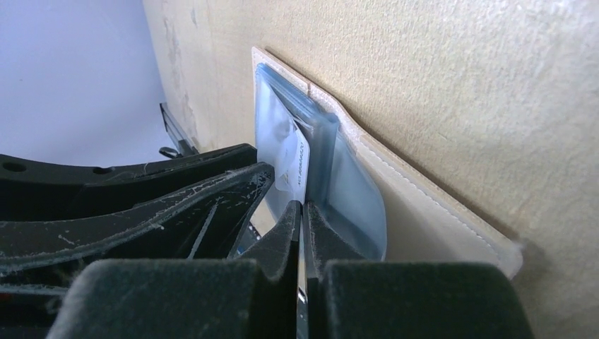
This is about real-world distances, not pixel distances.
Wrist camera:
est. distance the point at (x=337, y=187) to the point at (x=145, y=215):
8 cm
deeper of the point at (x=168, y=248) and the point at (x=27, y=70):
the point at (x=27, y=70)
the point at (x=145, y=215) depth value:
13 cm
the point at (x=37, y=269) camera distance:
10 cm
point-to-point distance the point at (x=37, y=269)–the point at (x=168, y=248):
4 cm
measured depth of the point at (x=303, y=207):
13 cm
